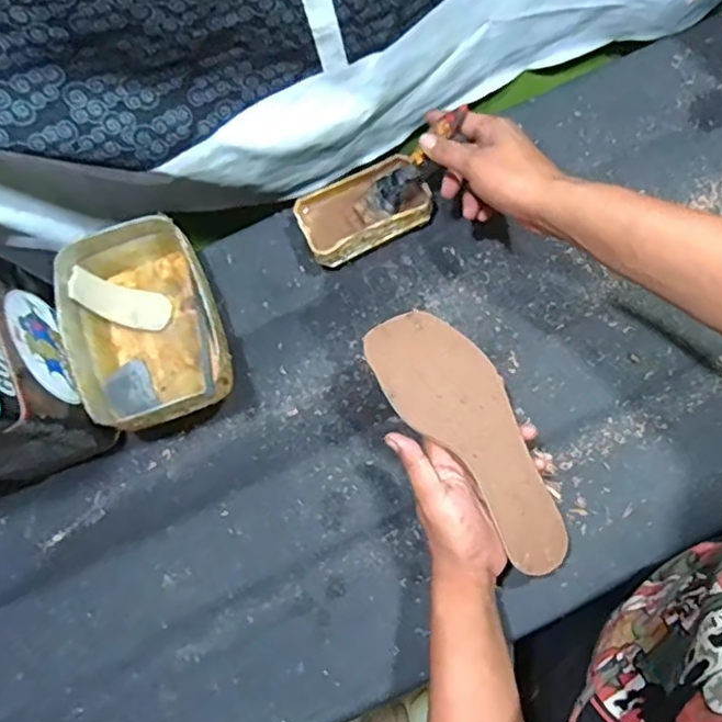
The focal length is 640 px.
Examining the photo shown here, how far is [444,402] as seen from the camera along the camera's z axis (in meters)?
0.52

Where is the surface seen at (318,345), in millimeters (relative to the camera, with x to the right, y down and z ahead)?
(-39, -16, 652)

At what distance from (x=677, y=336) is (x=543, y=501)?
22.2 cm

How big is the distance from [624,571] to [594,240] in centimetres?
29.4

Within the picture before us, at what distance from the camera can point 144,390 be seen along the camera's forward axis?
2.062 feet

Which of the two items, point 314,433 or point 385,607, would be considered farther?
point 314,433

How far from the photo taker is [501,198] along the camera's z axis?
1.663 ft

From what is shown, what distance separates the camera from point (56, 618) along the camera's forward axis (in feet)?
1.99

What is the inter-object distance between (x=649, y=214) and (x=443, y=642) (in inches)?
13.61

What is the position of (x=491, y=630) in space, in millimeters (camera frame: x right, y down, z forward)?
(99, 203, 475)

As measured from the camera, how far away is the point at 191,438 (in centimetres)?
65.9

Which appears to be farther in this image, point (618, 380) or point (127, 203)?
point (127, 203)

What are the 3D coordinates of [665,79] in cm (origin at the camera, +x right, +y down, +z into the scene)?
(32.2, -29.7, 64.6)

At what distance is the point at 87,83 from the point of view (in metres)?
0.67

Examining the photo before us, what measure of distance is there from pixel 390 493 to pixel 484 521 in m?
0.11

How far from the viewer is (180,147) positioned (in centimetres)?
73.3

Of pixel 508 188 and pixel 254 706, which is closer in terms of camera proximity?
pixel 508 188

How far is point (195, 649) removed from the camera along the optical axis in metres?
0.59

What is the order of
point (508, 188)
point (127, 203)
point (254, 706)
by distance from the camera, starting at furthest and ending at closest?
point (127, 203)
point (254, 706)
point (508, 188)

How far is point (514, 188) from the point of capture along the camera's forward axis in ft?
1.63

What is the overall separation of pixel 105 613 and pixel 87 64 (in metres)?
0.51

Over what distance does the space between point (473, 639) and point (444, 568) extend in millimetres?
54

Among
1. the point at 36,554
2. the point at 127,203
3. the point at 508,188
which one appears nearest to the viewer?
the point at 508,188
